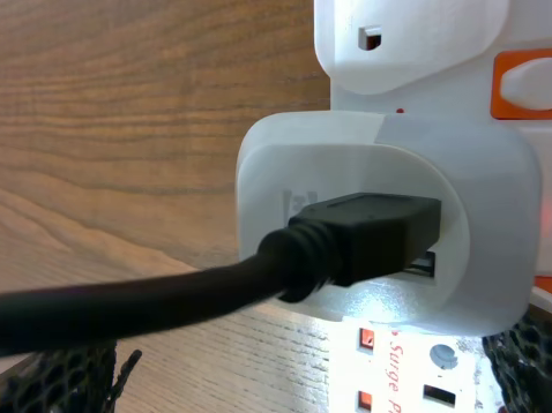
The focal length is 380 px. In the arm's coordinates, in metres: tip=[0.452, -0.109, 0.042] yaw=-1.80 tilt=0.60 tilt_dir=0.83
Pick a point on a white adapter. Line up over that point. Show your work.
White adapter: at (316, 155)
Spot straight below the gripper: (361, 277)
Offset right in the image ≈ 0.012 m, ignoring height (the point only appears left of the landing spot because of the viewpoint)
Offset up in the image ≈ 0.047 m
Image right, in the arm's axes = (cos(yaw), sin(yaw)) = (cos(-1.80), sin(-1.80)) = (-0.227, -0.974)
Image up, in the arm's axes = (-sin(yaw), cos(yaw)) = (0.974, -0.227)
Move = offset right × image right + offset up × image up = 0.012 × (-0.227, -0.974) + 0.047 × (0.974, -0.227) = (0.043, -0.022) m
Goal = tip + move = (0.452, -0.109) + (0.043, -0.022) = (0.495, -0.131) m
Distance to move = √(0.043² + (-0.022)²) = 0.048 m
Lined up before moving (within 0.02 m)? 0.048 ≥ 0.02, so no
